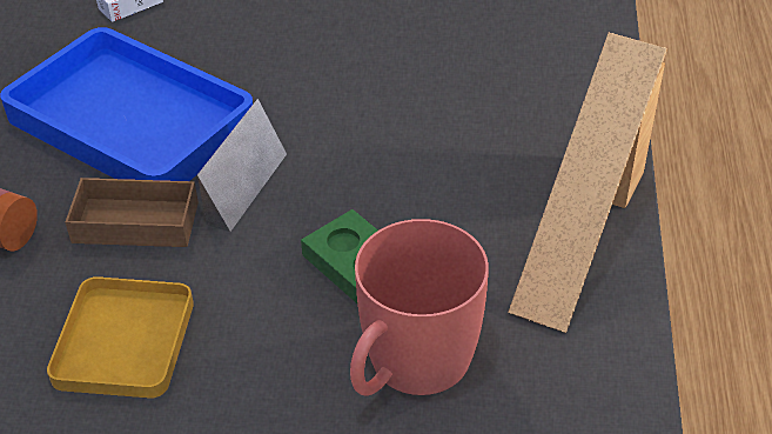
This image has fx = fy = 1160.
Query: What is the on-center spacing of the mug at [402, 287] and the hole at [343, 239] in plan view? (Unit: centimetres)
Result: 12.6 centimetres
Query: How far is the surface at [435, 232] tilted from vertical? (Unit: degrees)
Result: 0°
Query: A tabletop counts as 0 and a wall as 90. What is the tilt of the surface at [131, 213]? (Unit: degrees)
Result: 0°
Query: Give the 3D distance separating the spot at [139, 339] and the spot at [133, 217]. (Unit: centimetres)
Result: 14.1 centimetres
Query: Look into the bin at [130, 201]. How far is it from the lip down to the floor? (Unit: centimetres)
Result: 2.3 centimetres
